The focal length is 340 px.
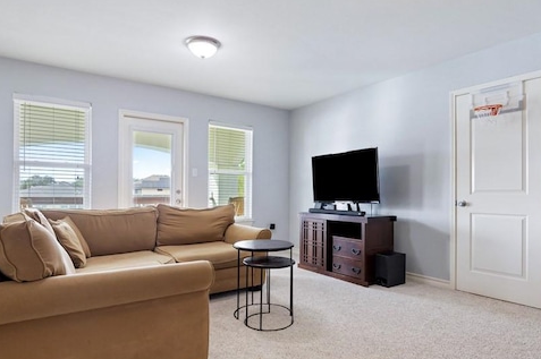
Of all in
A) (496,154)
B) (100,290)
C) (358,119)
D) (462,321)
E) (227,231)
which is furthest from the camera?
(358,119)

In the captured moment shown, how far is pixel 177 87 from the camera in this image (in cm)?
477

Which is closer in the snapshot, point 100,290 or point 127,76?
point 100,290

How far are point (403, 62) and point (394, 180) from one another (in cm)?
137

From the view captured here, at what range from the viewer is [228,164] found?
17.4 feet

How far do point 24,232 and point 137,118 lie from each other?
3.31 meters

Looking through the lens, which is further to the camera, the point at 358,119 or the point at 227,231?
the point at 358,119

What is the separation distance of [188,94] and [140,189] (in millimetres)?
1512

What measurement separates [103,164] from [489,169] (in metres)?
4.30

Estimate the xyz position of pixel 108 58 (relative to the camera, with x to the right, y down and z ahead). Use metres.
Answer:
(-1.74, -1.30, 3.75)

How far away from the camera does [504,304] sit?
304 cm

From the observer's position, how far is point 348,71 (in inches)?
160

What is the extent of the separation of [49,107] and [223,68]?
6.72ft

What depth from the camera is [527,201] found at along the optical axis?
301 centimetres

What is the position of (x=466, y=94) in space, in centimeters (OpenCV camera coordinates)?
(204, -88, 352)

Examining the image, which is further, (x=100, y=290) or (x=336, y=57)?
(x=336, y=57)

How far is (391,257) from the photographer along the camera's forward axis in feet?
12.0

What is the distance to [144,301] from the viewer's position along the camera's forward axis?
1.70 m

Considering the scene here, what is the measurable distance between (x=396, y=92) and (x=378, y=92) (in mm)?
278

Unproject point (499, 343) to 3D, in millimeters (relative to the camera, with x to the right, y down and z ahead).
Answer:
(1549, 1112, 2221)

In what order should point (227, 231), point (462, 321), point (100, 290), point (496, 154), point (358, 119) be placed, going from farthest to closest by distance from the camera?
point (358, 119) > point (227, 231) > point (496, 154) > point (462, 321) > point (100, 290)

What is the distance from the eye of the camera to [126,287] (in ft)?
5.34

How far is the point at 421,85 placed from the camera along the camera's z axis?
3.93 m
